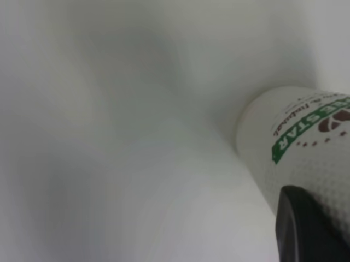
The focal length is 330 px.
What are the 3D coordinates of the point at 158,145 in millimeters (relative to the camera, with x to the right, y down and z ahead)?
(-13, 7, 224)

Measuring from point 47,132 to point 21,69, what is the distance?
41 millimetres

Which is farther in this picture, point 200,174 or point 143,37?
point 200,174

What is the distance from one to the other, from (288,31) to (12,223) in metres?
0.219

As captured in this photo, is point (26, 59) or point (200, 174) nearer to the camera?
point (26, 59)

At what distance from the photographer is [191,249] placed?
0.242 metres

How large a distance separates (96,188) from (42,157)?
0.129ft

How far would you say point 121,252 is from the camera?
23.7 centimetres

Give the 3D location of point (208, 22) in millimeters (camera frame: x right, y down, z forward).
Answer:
(19, -71, 211)

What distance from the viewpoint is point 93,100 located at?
8.39 inches

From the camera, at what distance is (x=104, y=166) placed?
22.3 cm

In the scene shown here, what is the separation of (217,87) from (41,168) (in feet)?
0.413

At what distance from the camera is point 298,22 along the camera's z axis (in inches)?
8.55

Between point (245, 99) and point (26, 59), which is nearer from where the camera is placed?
point (26, 59)

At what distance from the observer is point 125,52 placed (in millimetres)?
209

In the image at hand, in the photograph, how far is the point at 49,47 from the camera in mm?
204

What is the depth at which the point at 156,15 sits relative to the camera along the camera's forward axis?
0.677 ft
